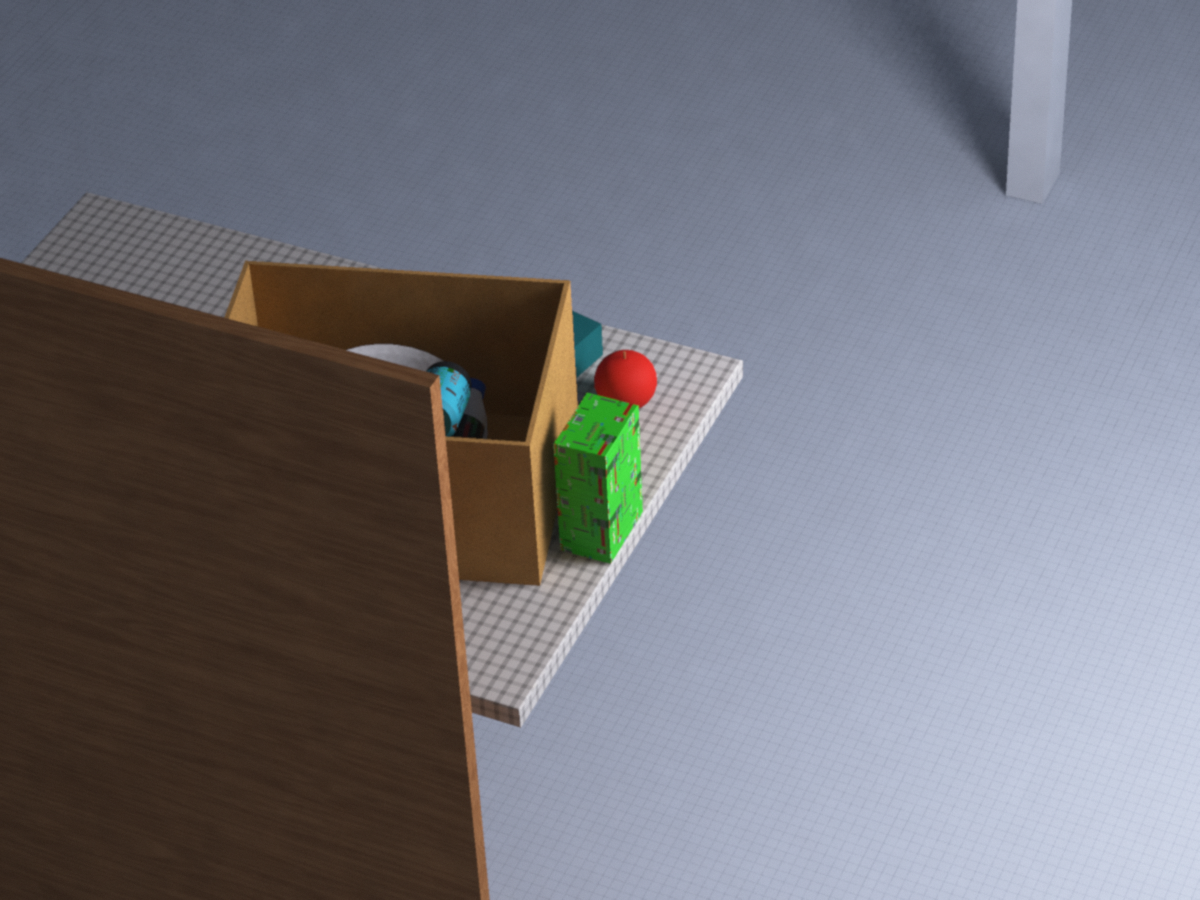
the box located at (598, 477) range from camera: 3.6m
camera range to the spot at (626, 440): 3.6m
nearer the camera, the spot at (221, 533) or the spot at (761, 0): the spot at (221, 533)
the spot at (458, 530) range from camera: 3.6m
